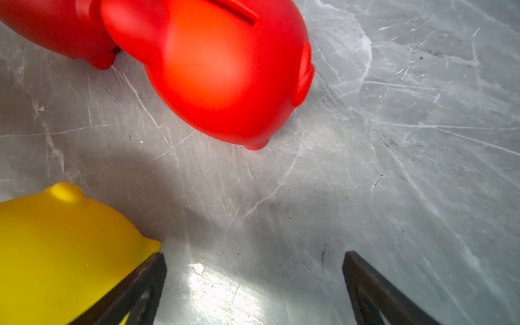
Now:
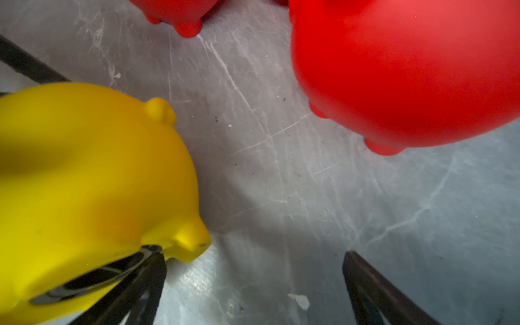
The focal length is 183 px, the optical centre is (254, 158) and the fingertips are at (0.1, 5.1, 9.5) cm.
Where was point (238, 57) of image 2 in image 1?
[146, 83]
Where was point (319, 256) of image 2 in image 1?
[210, 233]
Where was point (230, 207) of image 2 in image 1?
[143, 207]
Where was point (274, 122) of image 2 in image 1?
[176, 134]
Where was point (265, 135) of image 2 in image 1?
[169, 146]
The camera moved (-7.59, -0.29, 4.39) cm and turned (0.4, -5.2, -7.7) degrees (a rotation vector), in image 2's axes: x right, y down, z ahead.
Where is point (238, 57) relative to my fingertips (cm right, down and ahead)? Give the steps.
Match in image 1: (146, 83)
Lens distortion: small
Corrected for the turn = (146, 83) rotated by (-0.4, 5.2, 7.7) degrees = (178, 76)
Parallax in x = 178 − 238 = -60 px
Pixels from centre = 178 − 254 = -76 px
Depth = (focal length × move right − pixels from centre × move ahead) ÷ parallax = (183 × (-7.59) − (-76) × 4.39) ÷ (-60) = (-1388.97 − (-333.64)) ÷ (-60) = -1055.33 ÷ (-60) = 17.6 cm
Right of the camera ≈ -1.5 cm
Down from the camera ≈ -9.1 cm
Offset = (right, down, depth) − fingertips = (-1.5, -9.1, 17.6) − (0.1, 5.1, 9.5) = (-1.6, -14.2, 8.1) cm
Would closing now pinch that exact spot? no
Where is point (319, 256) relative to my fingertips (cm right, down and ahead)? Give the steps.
Match in image 1: (210, 233)
Lens distortion: small
Corrected for the turn = (210, 233) rotated by (-0.4, 5.2, 7.7) degrees = (218, 228)
Parallax in x = 218 − 319 = -101 px
Pixels from centre = 218 − 254 = -36 px
Depth = (focal length × move right − pixels from centre × move ahead) ÷ parallax = (183 × (-7.59) − (-36) × 4.39) ÷ (-101) = (-1388.97 − (-158.04)) ÷ (-101) = -1230.93 ÷ (-101) = 12.2 cm
Right of the camera ≈ 4.4 cm
Down from the camera ≈ 6.1 cm
Offset = (right, down, depth) − fingertips = (4.4, 6.1, 12.2) − (0.1, 5.1, 9.5) = (4.3, 1.0, 2.7) cm
Would closing now pinch that exact spot? no
